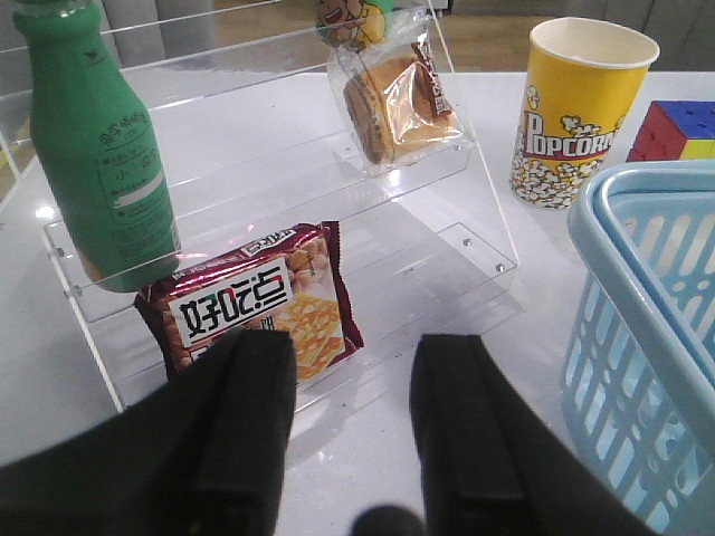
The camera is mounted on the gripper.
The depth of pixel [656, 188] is 355 millimetres.
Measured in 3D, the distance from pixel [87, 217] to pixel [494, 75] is 723 millimetres.
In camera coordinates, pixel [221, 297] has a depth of 356 millimetres.
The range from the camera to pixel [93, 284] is 369 millimetres.
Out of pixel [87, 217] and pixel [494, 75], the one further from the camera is pixel [494, 75].
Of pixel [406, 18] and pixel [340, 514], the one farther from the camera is pixel [406, 18].
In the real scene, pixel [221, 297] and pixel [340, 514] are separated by 164 millimetres, point to point.
